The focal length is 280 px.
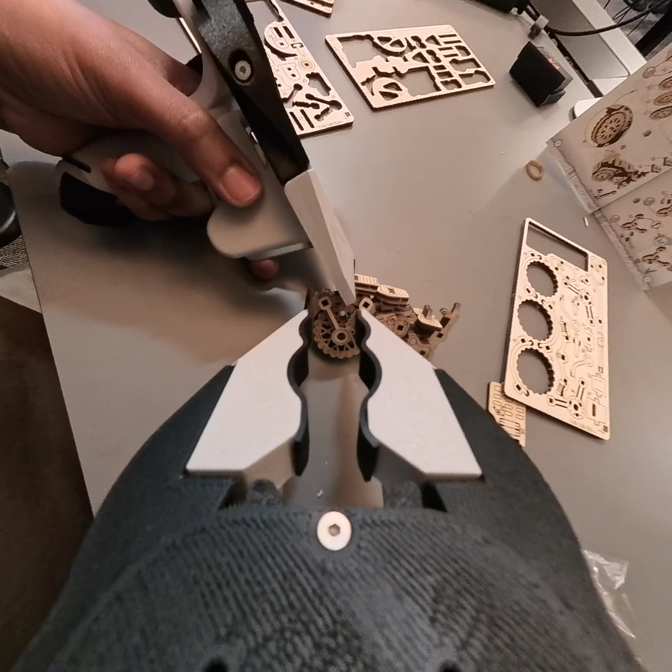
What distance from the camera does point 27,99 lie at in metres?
0.116

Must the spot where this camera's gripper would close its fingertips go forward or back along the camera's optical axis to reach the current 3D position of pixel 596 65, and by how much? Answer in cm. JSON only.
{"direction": "forward", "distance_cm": 22.1}

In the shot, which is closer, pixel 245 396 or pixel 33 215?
pixel 245 396

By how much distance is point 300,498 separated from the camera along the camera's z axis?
5.93 inches

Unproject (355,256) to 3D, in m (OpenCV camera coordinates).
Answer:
(0.014, -0.057, 0.204)

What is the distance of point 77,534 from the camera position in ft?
0.420

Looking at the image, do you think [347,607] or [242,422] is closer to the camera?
[347,607]

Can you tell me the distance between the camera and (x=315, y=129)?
8.85 inches

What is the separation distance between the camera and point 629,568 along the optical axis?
0.592 ft

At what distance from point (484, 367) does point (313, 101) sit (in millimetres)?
251

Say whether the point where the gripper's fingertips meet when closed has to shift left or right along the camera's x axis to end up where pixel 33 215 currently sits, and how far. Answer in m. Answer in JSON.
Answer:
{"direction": "left", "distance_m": 0.173}

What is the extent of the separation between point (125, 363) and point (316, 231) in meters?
0.123

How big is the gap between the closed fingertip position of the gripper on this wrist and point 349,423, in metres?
0.069

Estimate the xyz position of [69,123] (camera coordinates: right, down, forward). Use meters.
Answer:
(-0.119, -0.095, 0.126)

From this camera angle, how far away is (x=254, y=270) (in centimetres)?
17.5

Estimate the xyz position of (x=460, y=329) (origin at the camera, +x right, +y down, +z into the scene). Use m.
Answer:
(0.090, -0.005, 0.206)

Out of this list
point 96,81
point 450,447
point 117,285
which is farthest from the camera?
point 117,285

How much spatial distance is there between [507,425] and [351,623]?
0.613 ft

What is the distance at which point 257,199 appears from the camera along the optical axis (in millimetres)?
130

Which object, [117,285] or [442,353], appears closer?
[117,285]

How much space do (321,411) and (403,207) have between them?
0.171 meters

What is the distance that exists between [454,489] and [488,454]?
0.014 m

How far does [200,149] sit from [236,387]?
97mm

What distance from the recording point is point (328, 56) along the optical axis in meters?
0.258

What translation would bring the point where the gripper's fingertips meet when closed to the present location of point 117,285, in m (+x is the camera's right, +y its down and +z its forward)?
(-0.125, -0.014, 0.008)

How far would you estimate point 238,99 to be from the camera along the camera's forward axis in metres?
0.107

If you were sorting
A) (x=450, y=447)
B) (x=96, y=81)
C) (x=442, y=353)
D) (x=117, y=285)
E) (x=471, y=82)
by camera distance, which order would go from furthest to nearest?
(x=471, y=82) > (x=442, y=353) > (x=117, y=285) > (x=96, y=81) > (x=450, y=447)
